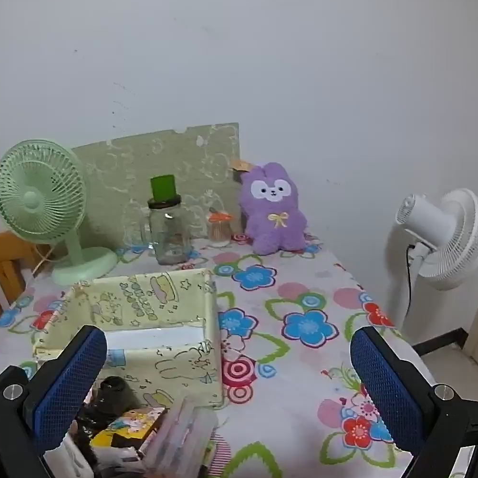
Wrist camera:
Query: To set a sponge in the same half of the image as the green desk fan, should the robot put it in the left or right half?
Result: left
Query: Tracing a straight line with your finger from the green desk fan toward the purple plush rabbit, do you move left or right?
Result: right
